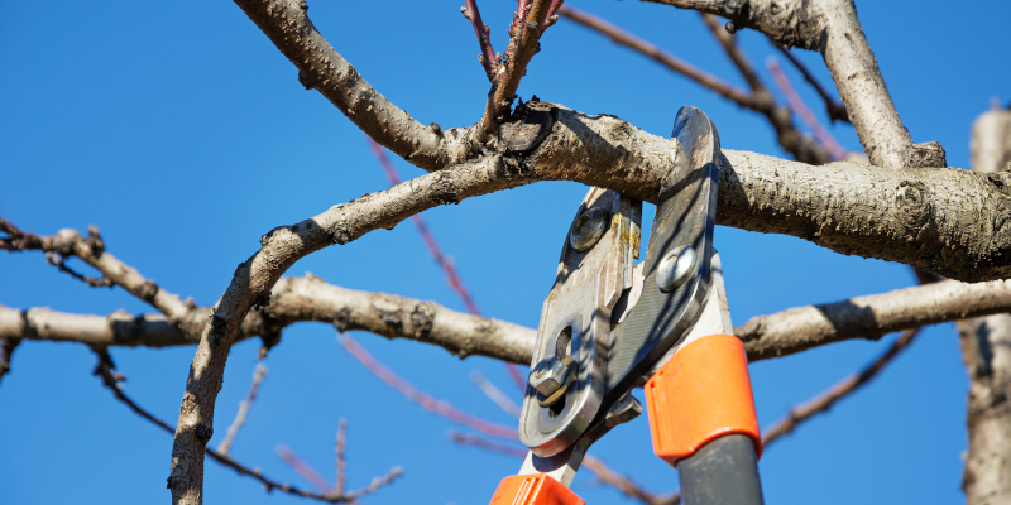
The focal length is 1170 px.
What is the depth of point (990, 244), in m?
0.483
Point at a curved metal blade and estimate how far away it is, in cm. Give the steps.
Location: (667, 236)
Edges: (604, 408), (708, 118)
Apparent size = sqrt((708 - 604)**2 + (408 - 118)**2) = 308 px
True size ~ 11.6 cm
Depth = focal length * true size / apparent size = 1170 * 11.6 / 308 = 44.1 cm
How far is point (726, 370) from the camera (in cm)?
41.2
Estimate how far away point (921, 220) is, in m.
0.475
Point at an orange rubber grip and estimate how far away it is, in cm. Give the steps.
Location: (702, 398)
Edges: (660, 456), (741, 342)
Apparent size = sqrt((741 - 660)**2 + (456 - 342)**2) = 140 px
True size ~ 4.9 cm
Depth = focal length * true size / apparent size = 1170 * 4.9 / 140 = 41.0 cm
